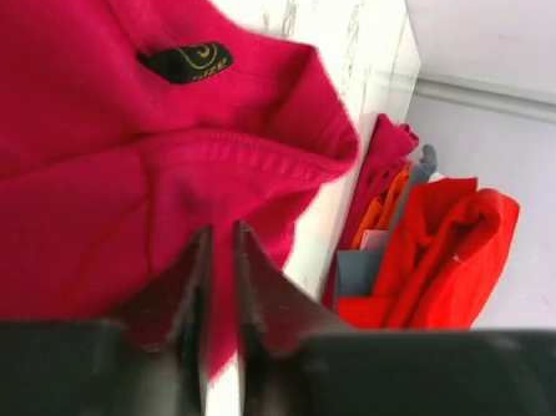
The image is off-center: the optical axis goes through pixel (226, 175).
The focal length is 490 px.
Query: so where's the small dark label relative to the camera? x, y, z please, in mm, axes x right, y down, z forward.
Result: [-9, -24, 107]
